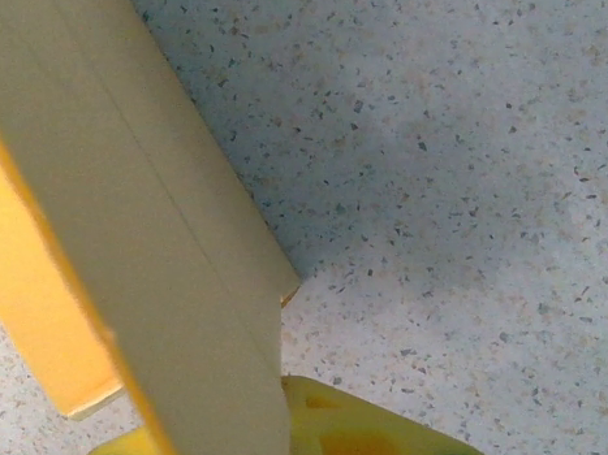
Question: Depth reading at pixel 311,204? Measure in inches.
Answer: 8.1 inches

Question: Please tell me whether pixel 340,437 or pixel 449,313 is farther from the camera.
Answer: pixel 449,313

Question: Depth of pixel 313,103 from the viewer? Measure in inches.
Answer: 7.8 inches

